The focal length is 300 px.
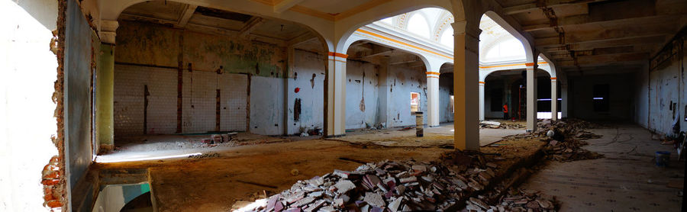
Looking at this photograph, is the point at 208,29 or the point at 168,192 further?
the point at 208,29

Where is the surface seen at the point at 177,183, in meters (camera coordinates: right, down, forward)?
(-2.20, 1.02, 3.97)

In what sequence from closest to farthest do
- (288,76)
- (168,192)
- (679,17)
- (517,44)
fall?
(168,192) → (679,17) → (288,76) → (517,44)

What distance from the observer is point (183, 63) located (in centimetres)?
977

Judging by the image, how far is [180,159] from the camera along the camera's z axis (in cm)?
577

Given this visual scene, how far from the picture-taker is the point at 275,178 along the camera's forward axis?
14.1 feet

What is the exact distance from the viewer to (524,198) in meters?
4.34

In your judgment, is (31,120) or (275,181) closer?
(31,120)

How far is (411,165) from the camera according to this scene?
183 inches

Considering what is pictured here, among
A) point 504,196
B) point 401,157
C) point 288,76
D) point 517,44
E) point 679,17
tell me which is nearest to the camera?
point 504,196

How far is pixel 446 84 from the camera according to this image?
890 inches

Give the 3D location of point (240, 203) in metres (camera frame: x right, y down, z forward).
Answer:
(-1.11, 1.05, 3.23)

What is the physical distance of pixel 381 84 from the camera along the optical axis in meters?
16.6

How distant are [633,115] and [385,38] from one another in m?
18.4

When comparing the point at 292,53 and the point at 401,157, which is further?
the point at 292,53

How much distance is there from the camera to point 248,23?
955 cm

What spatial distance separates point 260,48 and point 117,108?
16.3ft

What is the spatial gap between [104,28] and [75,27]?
2.94 m

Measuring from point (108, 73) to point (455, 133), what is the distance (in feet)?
24.7

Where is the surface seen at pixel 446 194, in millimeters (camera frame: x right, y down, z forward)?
(1312, 1118, 3811)

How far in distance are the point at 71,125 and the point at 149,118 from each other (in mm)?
6118

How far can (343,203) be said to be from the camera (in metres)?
3.11

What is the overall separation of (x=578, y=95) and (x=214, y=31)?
25117mm
